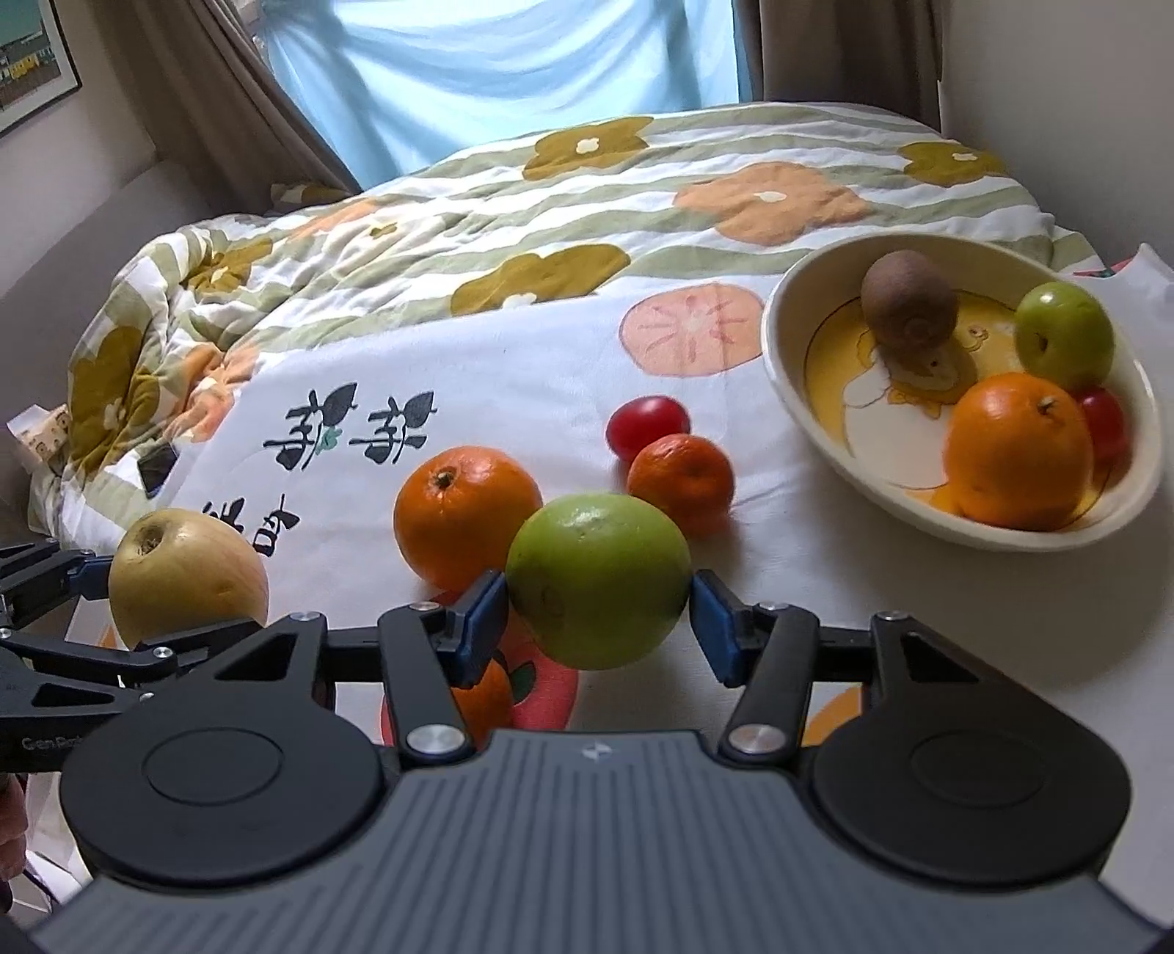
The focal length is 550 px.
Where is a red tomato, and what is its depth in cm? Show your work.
Pixel: (646, 426)
Edge pixels: (608, 444), (682, 404)
Size in pixels = sqrt((682 - 608)^2 + (444 - 404)^2) = 84 px
Physical size ≈ 3.5 cm
Depth = focal length * physical size / size in pixels = 550 * 3.5 / 84 = 22.9 cm
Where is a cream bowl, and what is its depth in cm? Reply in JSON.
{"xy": [786, 353], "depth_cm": 22.3}
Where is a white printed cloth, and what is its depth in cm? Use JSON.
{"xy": [528, 381], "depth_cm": 29.0}
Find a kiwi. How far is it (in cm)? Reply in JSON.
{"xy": [910, 293], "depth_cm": 21.5}
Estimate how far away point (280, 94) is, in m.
1.15
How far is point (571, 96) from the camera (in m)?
1.29
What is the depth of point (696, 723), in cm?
16.1
